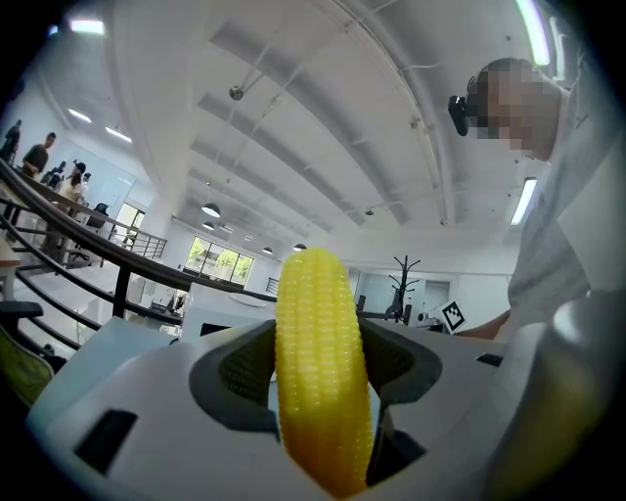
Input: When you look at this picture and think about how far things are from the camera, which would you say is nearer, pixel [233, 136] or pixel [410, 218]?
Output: pixel [233, 136]
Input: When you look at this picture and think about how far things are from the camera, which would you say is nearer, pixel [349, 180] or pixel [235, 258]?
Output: pixel [349, 180]
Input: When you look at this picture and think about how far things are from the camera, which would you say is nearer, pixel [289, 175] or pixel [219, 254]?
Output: pixel [289, 175]
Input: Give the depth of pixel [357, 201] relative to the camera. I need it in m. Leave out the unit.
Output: 4.02
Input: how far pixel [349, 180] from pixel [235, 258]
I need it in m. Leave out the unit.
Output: 6.29
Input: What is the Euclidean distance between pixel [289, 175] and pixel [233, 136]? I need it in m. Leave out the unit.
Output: 1.69
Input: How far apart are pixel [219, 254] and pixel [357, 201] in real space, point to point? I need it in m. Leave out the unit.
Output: 6.54
